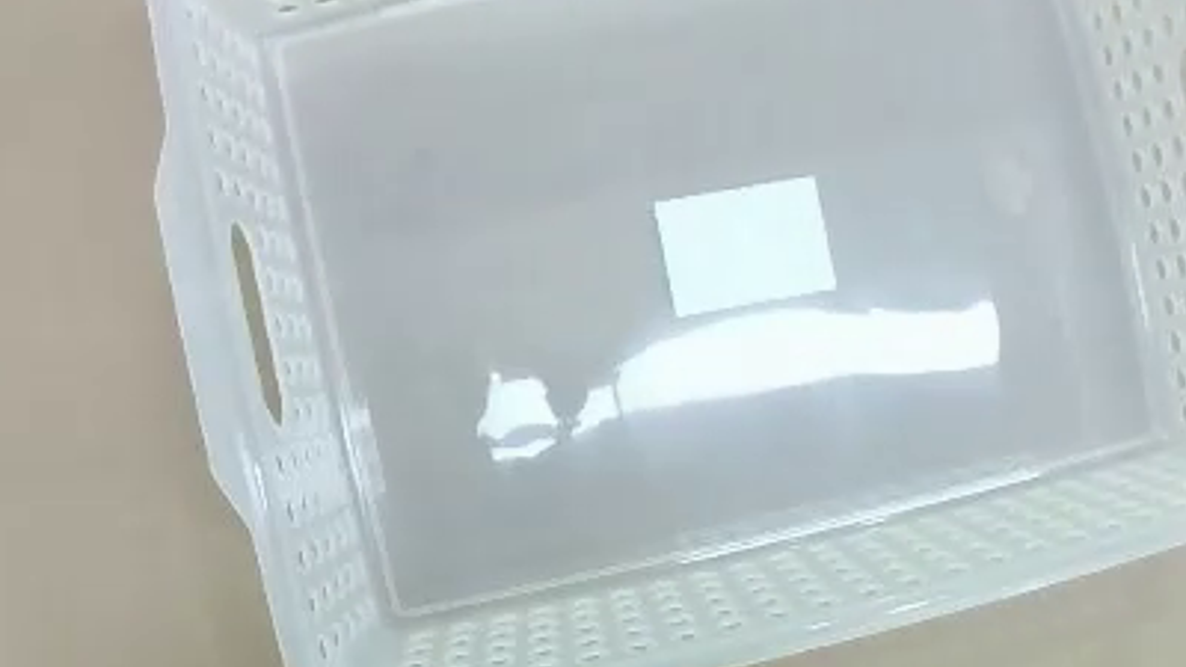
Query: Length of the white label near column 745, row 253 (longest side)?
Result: About 5.1 cm, I think.
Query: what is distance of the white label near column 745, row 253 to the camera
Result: Depth: 31.6 cm.
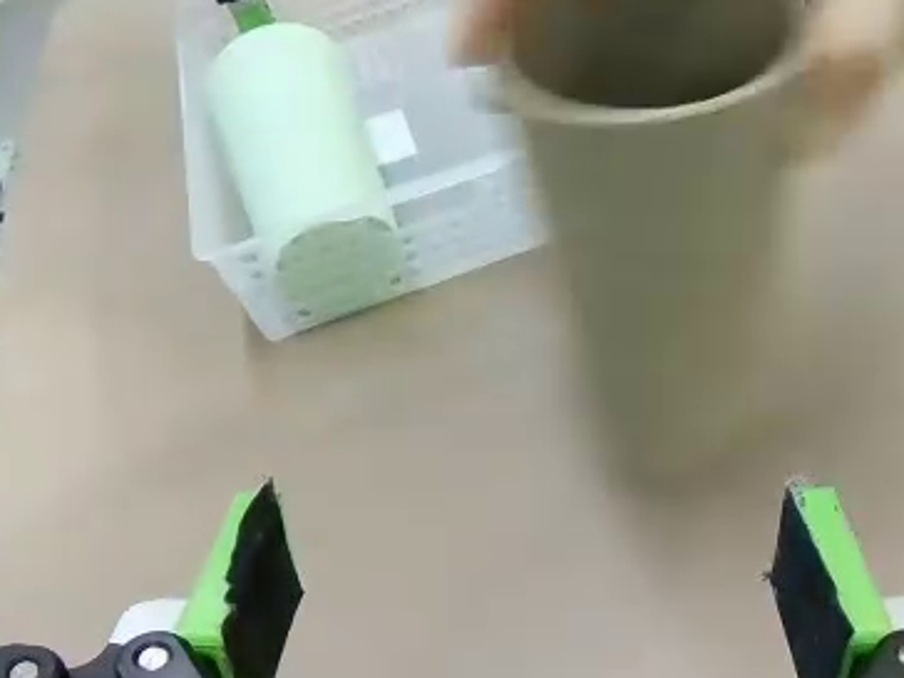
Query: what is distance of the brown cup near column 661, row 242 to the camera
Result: Depth: 23.0 cm.
